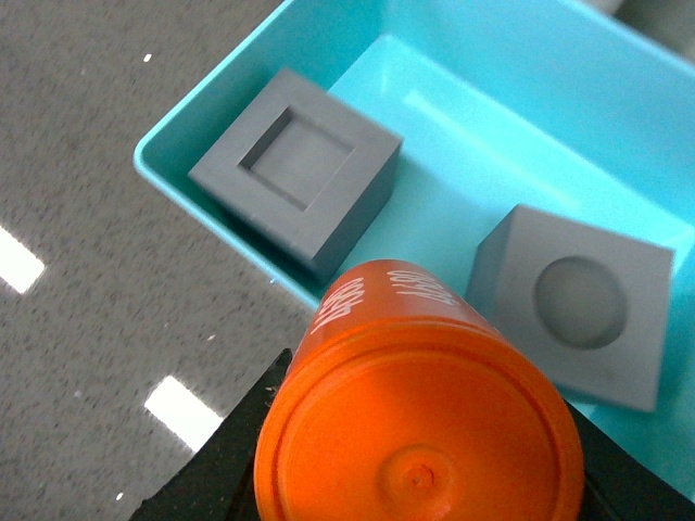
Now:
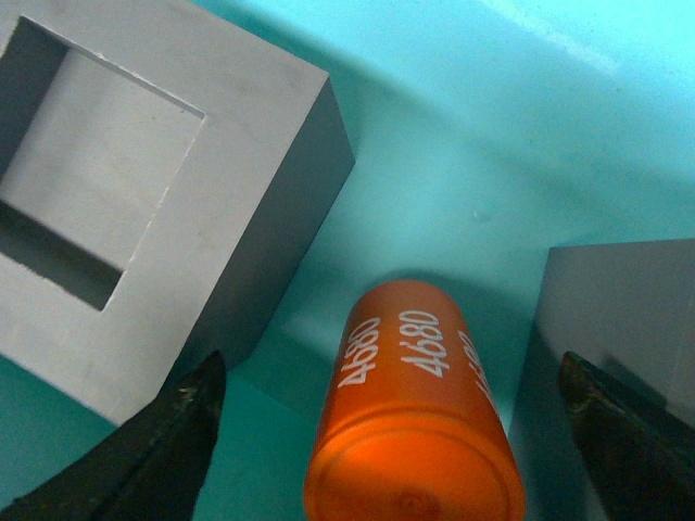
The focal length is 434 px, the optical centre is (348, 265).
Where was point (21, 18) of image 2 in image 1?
[289, 104]
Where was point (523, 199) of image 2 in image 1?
[475, 223]
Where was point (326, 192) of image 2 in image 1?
[380, 201]
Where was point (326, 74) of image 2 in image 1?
[400, 140]
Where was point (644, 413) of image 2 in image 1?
on the gripper
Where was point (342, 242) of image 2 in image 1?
[380, 234]
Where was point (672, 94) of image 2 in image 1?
[548, 184]
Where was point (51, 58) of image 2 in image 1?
[286, 121]
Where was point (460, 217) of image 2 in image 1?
[443, 228]
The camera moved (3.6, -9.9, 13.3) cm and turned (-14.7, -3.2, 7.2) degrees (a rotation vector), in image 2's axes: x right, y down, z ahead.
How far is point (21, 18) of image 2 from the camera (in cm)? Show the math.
Same point in image 1: (289, 104)
Lens distortion: small
With the camera's turn undone = (289, 104) rotated by (14.7, 3.2, -7.2) degrees = (277, -28)
Disparity in x = 277 - 21 = 256 px
Pixels from centre = 277 - 348 = -71 px
Depth = (focal length · move right - pixels from centre · move ahead) / disparity = (434 · 3.6 - (-71) · 13.3) / 256 = (1562.4 - (-944.3)) / 256 = 2506.7 / 256 = 9.8 cm
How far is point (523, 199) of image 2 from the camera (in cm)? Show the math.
Same point in image 1: (475, 223)
Lens distortion: small
With the camera's turn undone = (475, 223) rotated by (14.7, 3.2, -7.2) degrees = (497, 84)
Disparity in y = 84 - 199 = -115 px
Pixels from centre = 84 - 265 = -181 px
Depth = (focal length · move down - pixels from centre · move ahead) / disparity = (434 · (-9.9) - (-181) · 13.3) / (-115) = (-4296.6 - (-2407.3)) / (-115) = -1889.3 / (-115) = 16.4 cm
